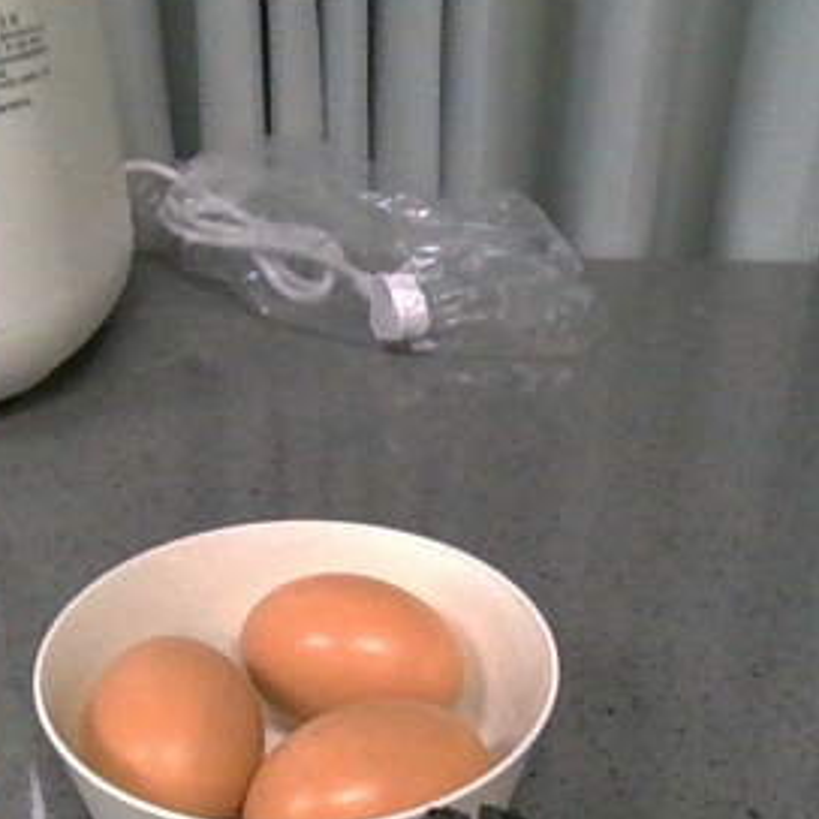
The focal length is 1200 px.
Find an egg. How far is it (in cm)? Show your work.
Pixel: (374, 757)
Edge pixels: (250, 786), (476, 736)
Size in pixels = sqrt((476 - 250)^2 + (786 - 736)^2) = 231 px
True size ≈ 5.0 cm
Depth = focal length * true size / size in pixels = 1200 * 5.0 / 231 = 26.0 cm
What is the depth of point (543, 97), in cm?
67.2
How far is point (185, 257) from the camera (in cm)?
66.4
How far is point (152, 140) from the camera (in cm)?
67.3
